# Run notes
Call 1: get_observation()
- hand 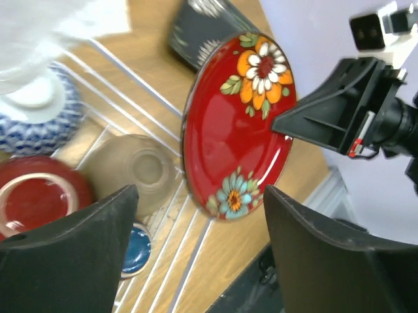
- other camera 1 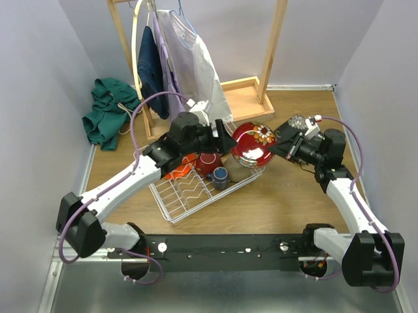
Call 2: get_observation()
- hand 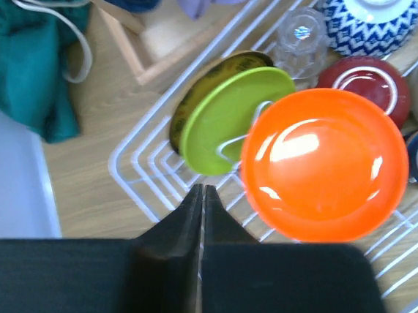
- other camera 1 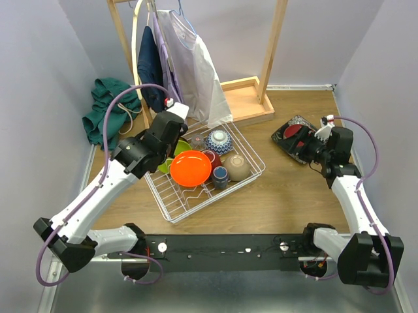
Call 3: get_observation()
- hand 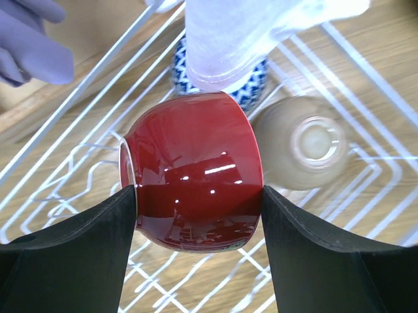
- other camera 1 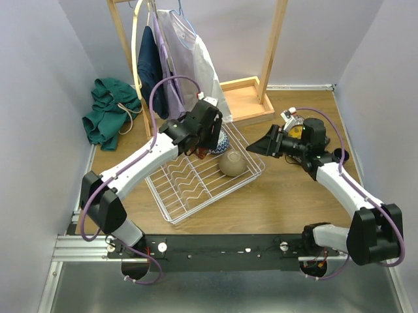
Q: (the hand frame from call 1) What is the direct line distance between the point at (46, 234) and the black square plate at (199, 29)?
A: Around 0.474 m
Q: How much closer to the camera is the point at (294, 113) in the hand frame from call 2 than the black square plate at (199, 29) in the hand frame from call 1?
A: 0.186 m
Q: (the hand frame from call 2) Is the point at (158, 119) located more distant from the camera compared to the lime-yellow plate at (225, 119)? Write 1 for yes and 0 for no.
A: 1
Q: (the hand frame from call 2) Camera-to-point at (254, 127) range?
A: Around 0.291 m
